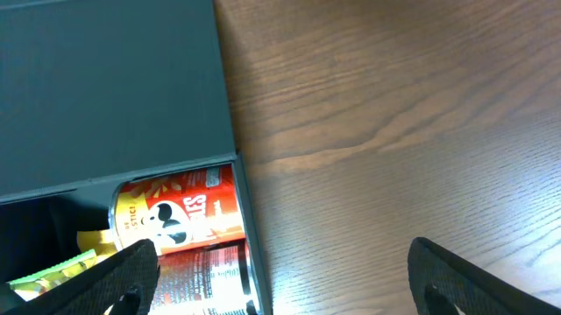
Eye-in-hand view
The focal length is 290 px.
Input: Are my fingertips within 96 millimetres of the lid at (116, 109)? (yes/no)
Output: no
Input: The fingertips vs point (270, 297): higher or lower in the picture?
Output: The fingertips are higher in the picture.
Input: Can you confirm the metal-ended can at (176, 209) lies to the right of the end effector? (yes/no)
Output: no
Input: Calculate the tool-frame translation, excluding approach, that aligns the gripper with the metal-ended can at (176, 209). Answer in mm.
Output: It's 79 millimetres to the left and 58 millimetres down.
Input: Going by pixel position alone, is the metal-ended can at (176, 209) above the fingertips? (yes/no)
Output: Yes.
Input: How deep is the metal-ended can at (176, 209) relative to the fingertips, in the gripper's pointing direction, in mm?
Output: 111 millimetres along the approach axis.
